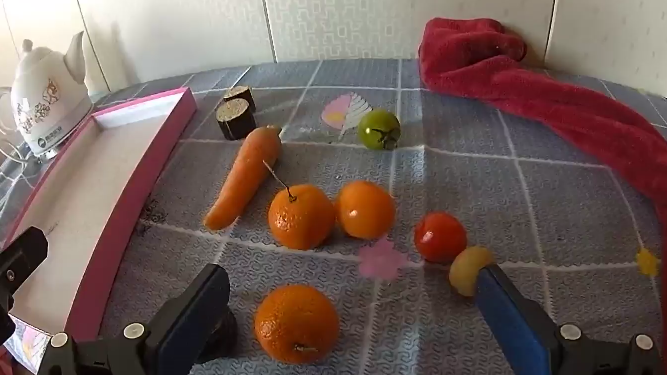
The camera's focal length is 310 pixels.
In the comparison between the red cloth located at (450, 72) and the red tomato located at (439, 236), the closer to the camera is the red tomato.
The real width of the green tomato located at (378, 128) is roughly 0.03 metres.
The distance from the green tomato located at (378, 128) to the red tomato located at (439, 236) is 0.10 metres.
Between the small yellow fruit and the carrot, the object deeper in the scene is the carrot.
